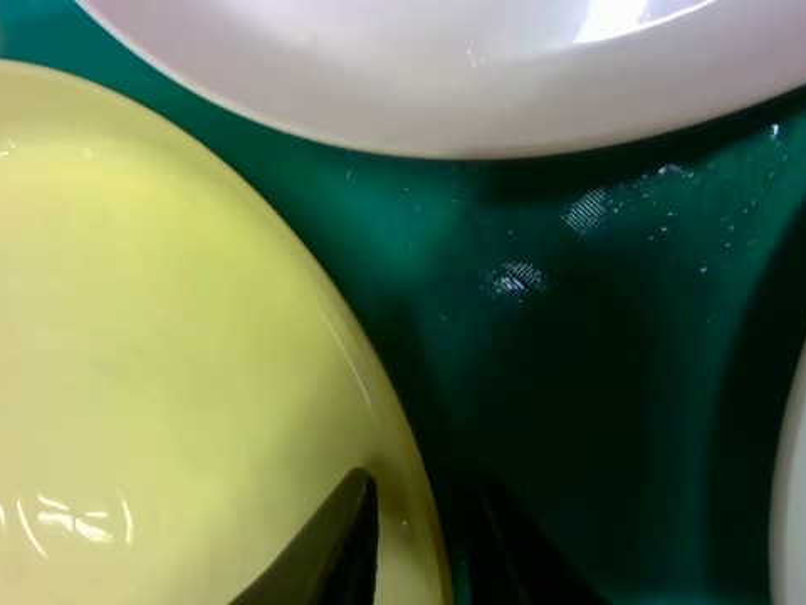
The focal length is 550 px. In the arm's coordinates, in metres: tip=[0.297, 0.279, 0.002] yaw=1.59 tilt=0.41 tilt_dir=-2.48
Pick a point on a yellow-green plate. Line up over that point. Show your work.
Yellow-green plate: at (108, 336)
Going straight down, the gripper lands at: (421, 496)
Offset right in the picture ≈ -0.070 m
Offset up in the picture ≈ 0.025 m
Picture right, in the arm's axes = (cos(yaw), sin(yaw)) = (cos(1.59), sin(1.59)) = (-0.019, 1.000)
Picture up, in the arm's axes = (-sin(yaw), cos(yaw)) = (-1.000, -0.019)
Move = offset right · picture right + offset up · picture up = -0.070 · (-0.019, 1.000) + 0.025 · (-1.000, -0.019) = (-0.024, -0.070) m
Target = tip + move = (0.297, 0.279) + (-0.024, -0.070) = (0.273, 0.209) m
Length of the move = √((-0.024)² + (-0.070)²) = 0.074 m
Lined up before the move (within 0.02 m)? 0.074 ≥ 0.02, so no
